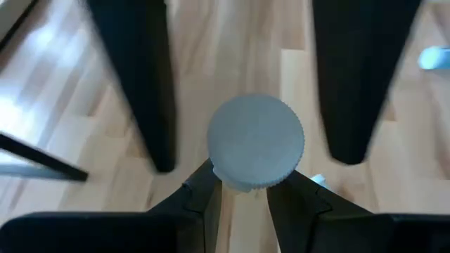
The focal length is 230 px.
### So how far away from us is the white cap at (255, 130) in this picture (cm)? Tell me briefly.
The depth of the white cap at (255, 130) is 6.7 centimetres.

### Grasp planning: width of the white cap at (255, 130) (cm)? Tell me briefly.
Width-wise, the white cap at (255, 130) comes in at 2.8 centimetres.

